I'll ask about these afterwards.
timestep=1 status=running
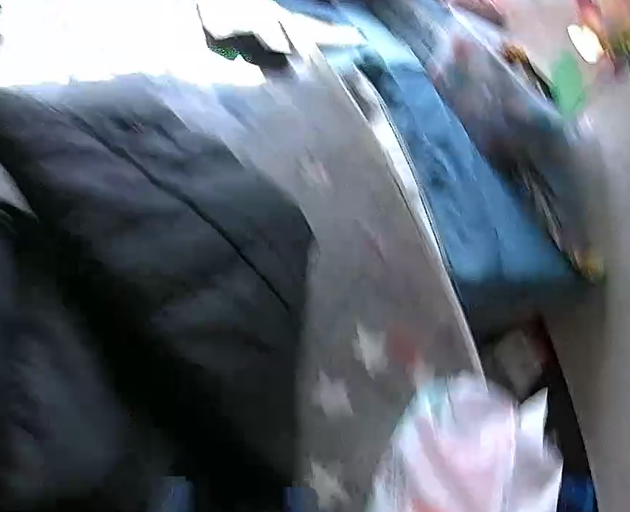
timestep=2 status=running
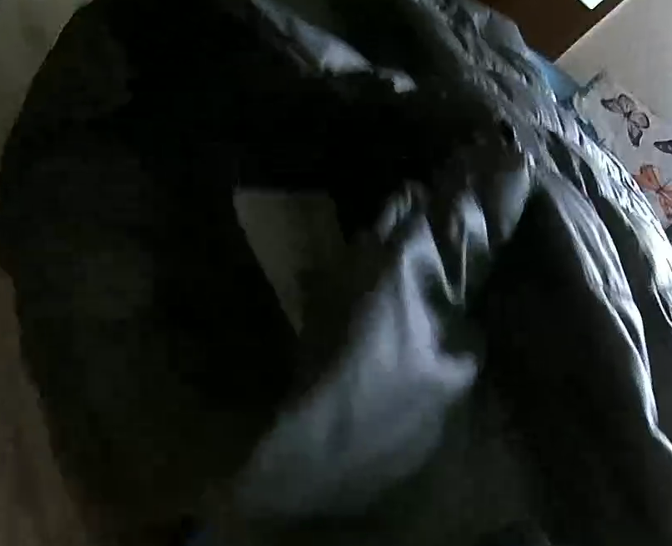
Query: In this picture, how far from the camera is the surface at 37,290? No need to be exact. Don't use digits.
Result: Twelve centimetres.
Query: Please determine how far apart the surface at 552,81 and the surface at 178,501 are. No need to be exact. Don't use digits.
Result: Two hundred nine centimetres.
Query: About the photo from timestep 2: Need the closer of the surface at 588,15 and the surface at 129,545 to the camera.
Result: The surface at 129,545.
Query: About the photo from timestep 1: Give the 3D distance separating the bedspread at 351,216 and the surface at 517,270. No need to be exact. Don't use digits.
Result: Sixty-four centimetres.
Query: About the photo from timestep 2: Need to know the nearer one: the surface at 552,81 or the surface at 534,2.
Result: The surface at 552,81.
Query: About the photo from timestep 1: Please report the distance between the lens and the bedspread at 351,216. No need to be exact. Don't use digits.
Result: Twenty-five centimetres.
